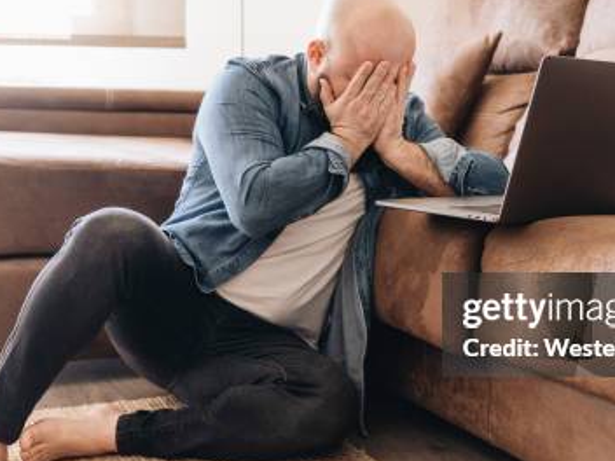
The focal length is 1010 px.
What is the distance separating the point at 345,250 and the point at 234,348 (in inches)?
9.6

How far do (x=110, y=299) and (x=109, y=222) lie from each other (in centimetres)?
12

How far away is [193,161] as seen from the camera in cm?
175

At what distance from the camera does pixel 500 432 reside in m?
1.59

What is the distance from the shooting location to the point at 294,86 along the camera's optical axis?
164 centimetres

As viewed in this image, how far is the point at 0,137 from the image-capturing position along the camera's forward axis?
2.45m

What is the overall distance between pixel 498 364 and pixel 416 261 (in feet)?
0.67

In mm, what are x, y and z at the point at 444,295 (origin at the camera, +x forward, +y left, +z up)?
(1513, -206, -98)

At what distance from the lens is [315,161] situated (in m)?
1.53

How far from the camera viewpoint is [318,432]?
159 cm

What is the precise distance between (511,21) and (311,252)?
0.97 m

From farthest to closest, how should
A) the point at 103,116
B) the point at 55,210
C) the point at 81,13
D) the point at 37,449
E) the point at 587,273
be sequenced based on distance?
the point at 81,13 → the point at 103,116 → the point at 55,210 → the point at 37,449 → the point at 587,273

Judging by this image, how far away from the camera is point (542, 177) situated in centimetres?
137

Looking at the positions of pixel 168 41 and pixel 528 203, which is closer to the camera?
pixel 528 203

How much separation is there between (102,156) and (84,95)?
793 millimetres

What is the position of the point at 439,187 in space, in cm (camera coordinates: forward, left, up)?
(165, -22, 7)

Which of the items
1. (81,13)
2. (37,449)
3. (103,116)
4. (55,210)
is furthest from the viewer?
(81,13)

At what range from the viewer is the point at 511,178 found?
4.38 ft

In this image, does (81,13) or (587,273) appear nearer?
(587,273)

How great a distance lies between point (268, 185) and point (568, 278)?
47 centimetres

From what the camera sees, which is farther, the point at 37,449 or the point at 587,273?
the point at 37,449

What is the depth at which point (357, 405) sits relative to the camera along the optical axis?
165 cm

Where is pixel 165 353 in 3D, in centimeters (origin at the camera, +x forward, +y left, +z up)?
(168, 23, -20)
